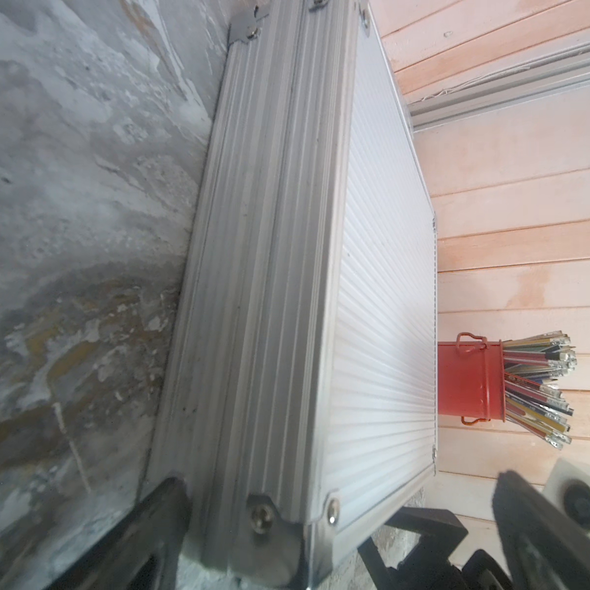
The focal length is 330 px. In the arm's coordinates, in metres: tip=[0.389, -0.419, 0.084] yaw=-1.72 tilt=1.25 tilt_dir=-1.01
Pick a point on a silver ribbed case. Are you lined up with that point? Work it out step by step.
Silver ribbed case: at (296, 428)
Going straight down, the gripper lands at: (329, 487)
Gap right in the picture ≈ -0.012 m
Gap up in the picture ≈ 0.016 m
Picture right, in the arm's axes = (cos(yaw), sin(yaw)) = (cos(-1.72), sin(-1.72)) = (-0.149, -0.989)
Picture up, in the arm's axes = (-sin(yaw), cos(yaw)) = (0.989, -0.149)
Move = gap right · picture right + gap up · picture up = -0.012 · (-0.149, -0.989) + 0.016 · (0.989, -0.149) = (0.018, 0.009) m
Target = tip + move = (0.389, -0.419) + (0.018, 0.009) = (0.407, -0.410) m
Length of the move = √(0.018² + 0.009²) = 0.02012 m
Lined up (within 0.02 m)? 0.02012 ≥ 0.02, so no
